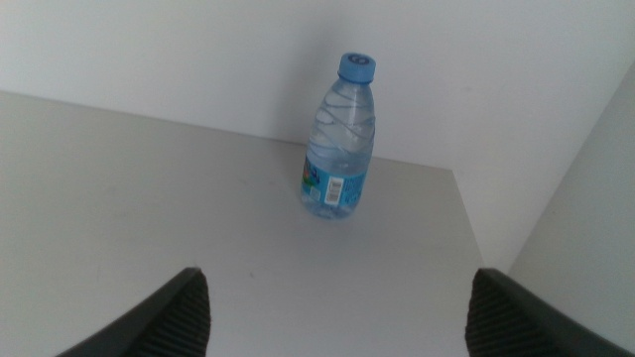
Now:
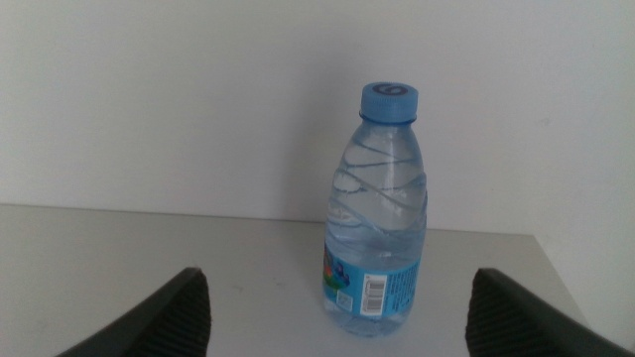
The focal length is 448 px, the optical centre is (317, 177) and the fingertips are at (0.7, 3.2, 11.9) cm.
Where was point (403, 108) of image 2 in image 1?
[365, 73]
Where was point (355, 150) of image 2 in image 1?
[332, 95]
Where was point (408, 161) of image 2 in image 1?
[364, 107]
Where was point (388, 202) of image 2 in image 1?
[349, 132]
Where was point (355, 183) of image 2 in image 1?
[330, 118]
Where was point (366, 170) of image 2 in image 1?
[338, 109]
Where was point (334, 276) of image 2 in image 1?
[310, 177]
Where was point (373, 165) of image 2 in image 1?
[343, 107]
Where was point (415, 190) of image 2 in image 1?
[367, 127]
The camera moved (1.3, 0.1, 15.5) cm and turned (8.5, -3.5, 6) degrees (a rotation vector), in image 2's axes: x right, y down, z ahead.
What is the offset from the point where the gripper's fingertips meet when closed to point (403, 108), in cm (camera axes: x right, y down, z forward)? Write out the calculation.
Same point in image 1: (365, 73)
Lens distortion: small
Corrected for the turn = (365, 73) rotated by (-8.5, 3.5, -6) degrees = (384, 135)
Shift in y = 135 - 108 = 27 px
Pixels from centre = 135 - 177 = -42 px
Depth = (focal length × move down - pixels from centre × move ahead) / shift = (448 × 0.1 - (-42) × 15.5) / 27 = (44.8 - (-651)) / 27 = 695.8 / 27 = 25.8 cm
Right of the camera = (x - centre x) × depth / focal length = (403 - 317) × 25.8 / 448 = 5.0 cm
Down from the camera = (y - centre y) × depth / focal length = (108 - 177) × 25.8 / 448 = -4.0 cm
Offset = (right, down, depth) - fingertips = (5.0, -4.0, 25.8) - (0.7, 3.2, 11.9) = (4.3, -7.2, 13.9) cm
Is that point where the fingertips would close? no
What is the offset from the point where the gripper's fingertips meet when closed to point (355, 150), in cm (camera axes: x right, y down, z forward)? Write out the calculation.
Same point in image 1: (332, 95)
Lens distortion: small, but the parallax is too slight for a reliable depth
Depth ≈ 27.4 cm
Right of the camera = (x - centre x) × depth / focal length = (355 - 317) × 27.4 / 448 = 2.3 cm
Down from the camera = (y - centre y) × depth / focal length = (150 - 177) × 27.4 / 448 = -1.7 cm
Offset = (right, down, depth) - fingertips = (2.3, -1.7, 27.4) - (0.7, 3.2, 11.9) = (1.6, -4.9, 15.5) cm
Is that point where the fingertips would close? no
